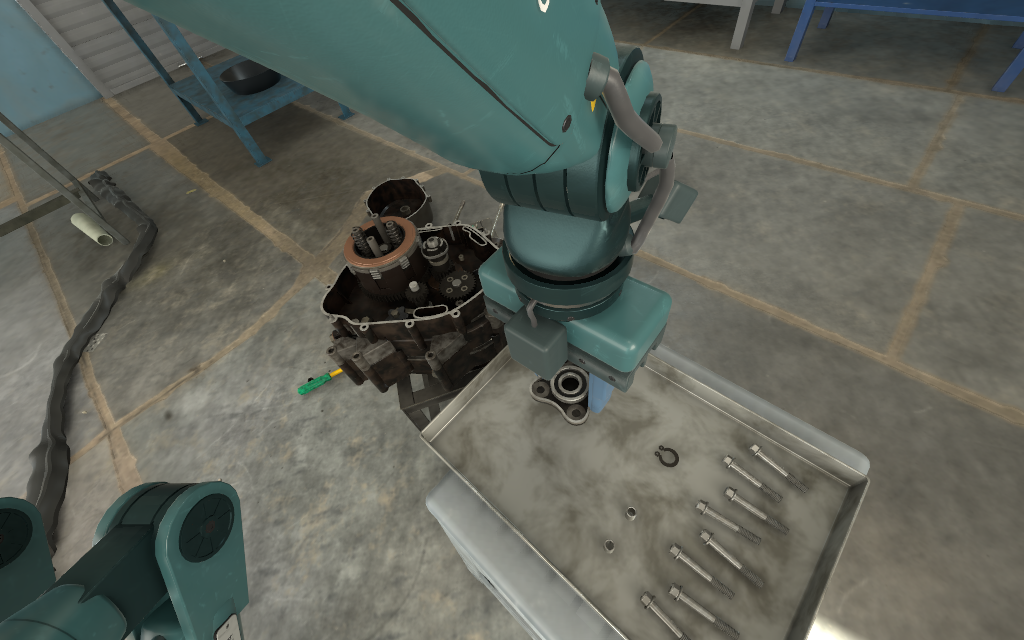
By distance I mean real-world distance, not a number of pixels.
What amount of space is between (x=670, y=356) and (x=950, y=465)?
2.557 feet

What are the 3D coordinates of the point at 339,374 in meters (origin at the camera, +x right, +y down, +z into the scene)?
(-0.463, 0.146, 1.063)

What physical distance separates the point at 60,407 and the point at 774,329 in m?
1.913

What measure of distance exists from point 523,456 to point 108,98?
4.041 metres

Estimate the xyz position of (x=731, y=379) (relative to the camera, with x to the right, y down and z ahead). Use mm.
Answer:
(500, 136, 903)

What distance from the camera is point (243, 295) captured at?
4.296 feet

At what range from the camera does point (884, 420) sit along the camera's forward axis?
0.806 metres

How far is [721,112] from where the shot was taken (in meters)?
1.571

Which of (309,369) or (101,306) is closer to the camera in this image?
(309,369)

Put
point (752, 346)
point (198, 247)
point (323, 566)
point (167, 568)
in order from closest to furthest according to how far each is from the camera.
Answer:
point (167, 568) → point (323, 566) → point (752, 346) → point (198, 247)

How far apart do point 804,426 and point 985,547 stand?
0.691 metres

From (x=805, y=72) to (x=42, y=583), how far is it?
8.530 ft

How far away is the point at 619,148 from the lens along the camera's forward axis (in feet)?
0.441

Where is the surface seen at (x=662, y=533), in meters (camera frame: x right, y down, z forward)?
(0.118, 0.167, 0.310)

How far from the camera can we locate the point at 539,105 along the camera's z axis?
0.280ft

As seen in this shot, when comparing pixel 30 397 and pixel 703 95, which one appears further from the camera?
pixel 703 95

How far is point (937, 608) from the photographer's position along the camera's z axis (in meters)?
0.628

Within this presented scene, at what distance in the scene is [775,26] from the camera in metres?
1.969

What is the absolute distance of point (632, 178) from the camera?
147 millimetres

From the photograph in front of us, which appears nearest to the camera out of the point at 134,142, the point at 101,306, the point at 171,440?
the point at 171,440

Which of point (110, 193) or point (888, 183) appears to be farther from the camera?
point (110, 193)

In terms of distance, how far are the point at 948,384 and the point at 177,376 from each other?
1902 mm

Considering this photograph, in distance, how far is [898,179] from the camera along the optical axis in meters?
1.212
